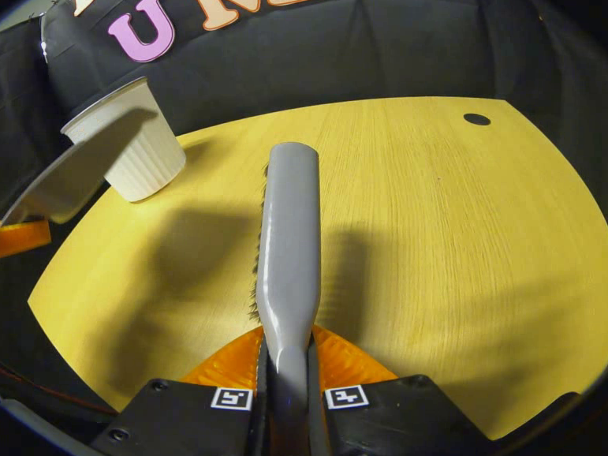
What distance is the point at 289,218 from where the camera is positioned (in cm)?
13.0

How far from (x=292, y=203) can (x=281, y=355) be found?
0.277ft

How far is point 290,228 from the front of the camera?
127 millimetres

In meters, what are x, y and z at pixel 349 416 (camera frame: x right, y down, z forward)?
(0.016, 0.064, 0.058)

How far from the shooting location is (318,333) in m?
0.124

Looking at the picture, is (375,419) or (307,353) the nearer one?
(375,419)

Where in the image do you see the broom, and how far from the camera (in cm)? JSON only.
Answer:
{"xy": [288, 245], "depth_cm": 12.3}

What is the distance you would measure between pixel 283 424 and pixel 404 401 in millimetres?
58

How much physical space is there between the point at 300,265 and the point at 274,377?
0.060 meters

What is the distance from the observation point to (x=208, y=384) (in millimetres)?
78

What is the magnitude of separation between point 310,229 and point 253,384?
8.5cm

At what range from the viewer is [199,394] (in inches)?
2.57

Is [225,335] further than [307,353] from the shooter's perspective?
Yes

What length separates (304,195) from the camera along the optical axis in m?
0.138

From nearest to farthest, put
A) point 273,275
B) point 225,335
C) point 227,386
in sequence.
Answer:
1. point 227,386
2. point 273,275
3. point 225,335

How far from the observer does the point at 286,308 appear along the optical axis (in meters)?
0.109

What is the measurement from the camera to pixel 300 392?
9.1cm

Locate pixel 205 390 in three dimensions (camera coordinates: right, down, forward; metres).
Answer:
(-0.033, 0.064, 0.068)
